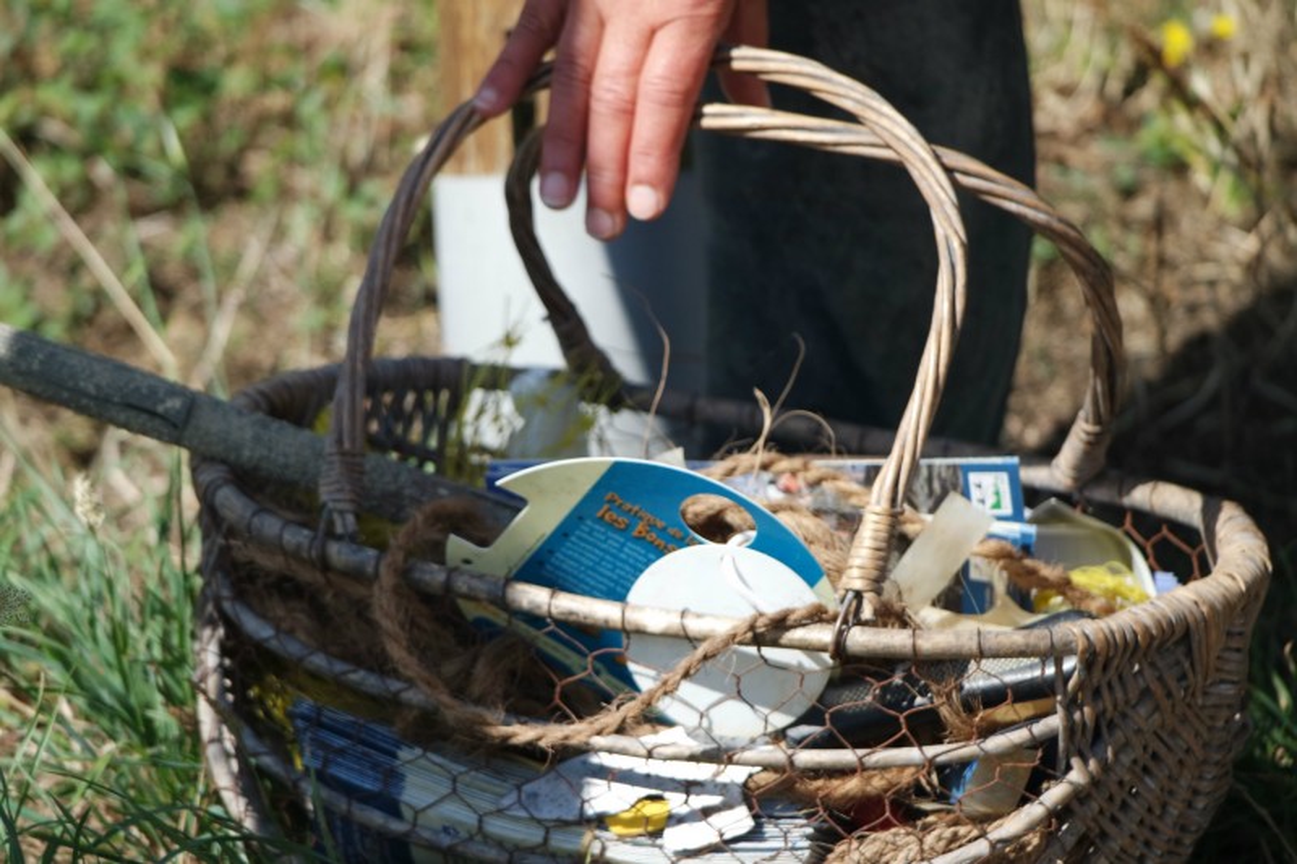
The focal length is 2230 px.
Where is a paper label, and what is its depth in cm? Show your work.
Position in the image: (605, 547)
Edge pixels: (449, 563), (777, 521)
Span in pixels = sqrt((777 - 449)^2 + (563 - 521)^2) = 331 px
Real span: about 13.6 cm
Depth = focal length * real span / span in pixels = 2230 * 13.6 / 331 = 91.6 cm
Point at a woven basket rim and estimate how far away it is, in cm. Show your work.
Position in the image: (860, 642)
Edge pixels: (203, 504), (1257, 585)
Span in pixels = sqrt((1257 - 203)^2 + (585 - 504)^2) = 1057 px
Real span: about 42.8 cm
Depth = focal length * real span / span in pixels = 2230 * 42.8 / 1057 = 90.3 cm
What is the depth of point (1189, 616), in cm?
88.8
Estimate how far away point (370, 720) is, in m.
0.94
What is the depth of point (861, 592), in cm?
85.5
